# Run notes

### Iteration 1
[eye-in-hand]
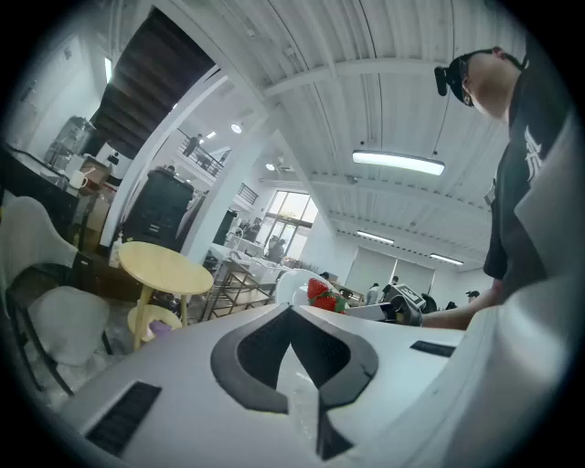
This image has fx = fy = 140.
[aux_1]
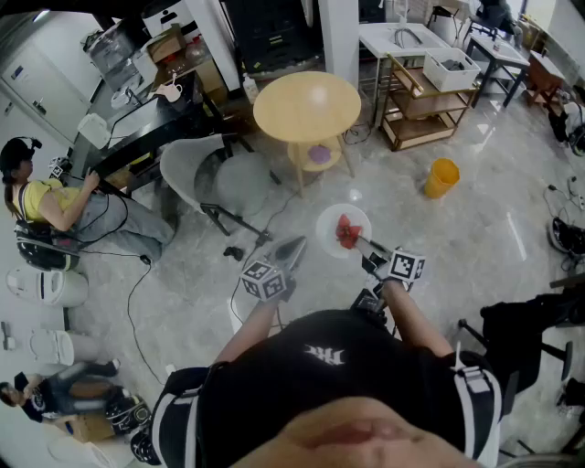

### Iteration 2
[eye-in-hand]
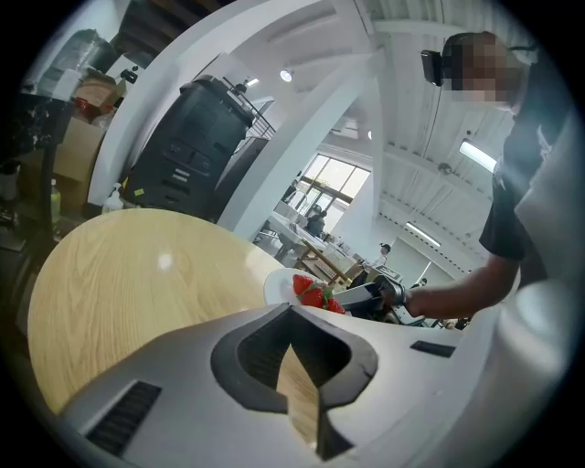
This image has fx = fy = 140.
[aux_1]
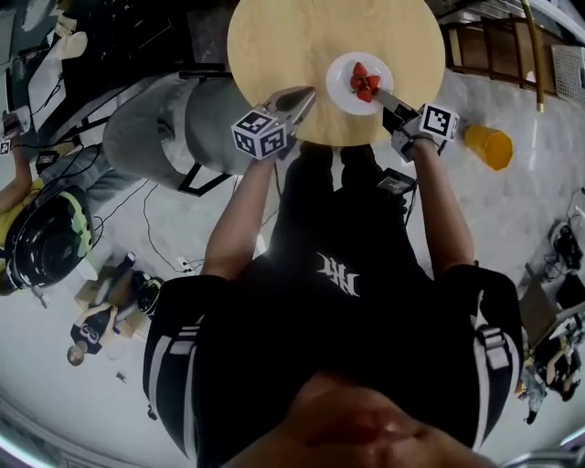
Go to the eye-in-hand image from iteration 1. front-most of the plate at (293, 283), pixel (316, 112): the plate at (293, 283)
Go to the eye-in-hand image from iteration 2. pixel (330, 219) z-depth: 508 centimeters
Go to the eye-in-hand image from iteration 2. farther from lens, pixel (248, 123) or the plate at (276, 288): pixel (248, 123)
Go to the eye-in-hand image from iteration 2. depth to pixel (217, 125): 68 centimeters
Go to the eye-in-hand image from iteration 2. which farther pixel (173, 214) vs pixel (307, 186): pixel (307, 186)
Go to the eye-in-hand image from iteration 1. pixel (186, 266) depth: 75 centimeters
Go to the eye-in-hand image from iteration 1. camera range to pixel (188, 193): 137 centimeters
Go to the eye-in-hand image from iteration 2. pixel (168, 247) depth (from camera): 22 centimeters
